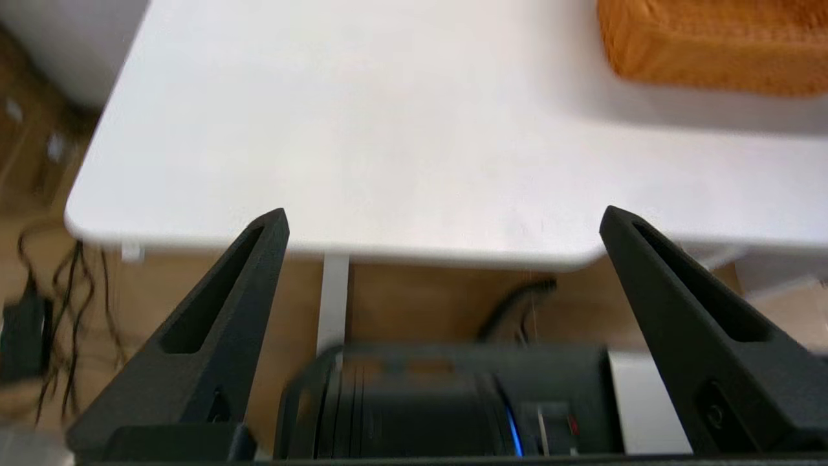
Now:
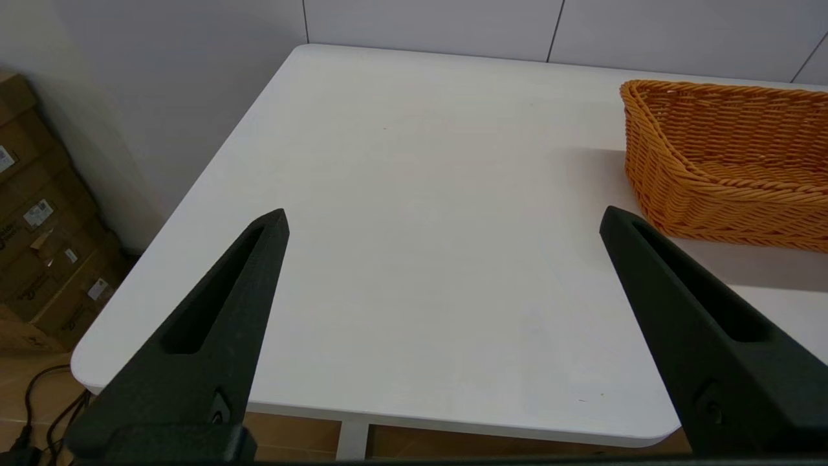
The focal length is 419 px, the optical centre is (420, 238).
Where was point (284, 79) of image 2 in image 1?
out of view
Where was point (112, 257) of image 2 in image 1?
[59, 111]
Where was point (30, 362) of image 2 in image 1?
[12, 221]
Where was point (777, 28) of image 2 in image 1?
out of view
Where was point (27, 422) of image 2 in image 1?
[31, 274]
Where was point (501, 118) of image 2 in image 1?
out of view
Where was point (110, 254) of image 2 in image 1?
[57, 109]
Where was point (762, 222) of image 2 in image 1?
[713, 66]
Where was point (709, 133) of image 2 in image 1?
out of view
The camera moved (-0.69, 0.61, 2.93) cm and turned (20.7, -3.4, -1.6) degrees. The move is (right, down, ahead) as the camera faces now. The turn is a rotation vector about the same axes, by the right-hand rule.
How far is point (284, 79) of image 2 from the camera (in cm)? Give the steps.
In image 1: out of view, so can't triangulate
Estimated depth: about 58.4 cm
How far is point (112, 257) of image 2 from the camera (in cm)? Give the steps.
In image 1: (59, 111)
Lens distortion: small
With the camera's turn undone = (59, 111) rotated by (-20.7, 3.4, 1.6) degrees = (116, 260)
Disparity in x = 116 - 112 = 4 px, too small to triangulate
Estimated depth: about 102.9 cm
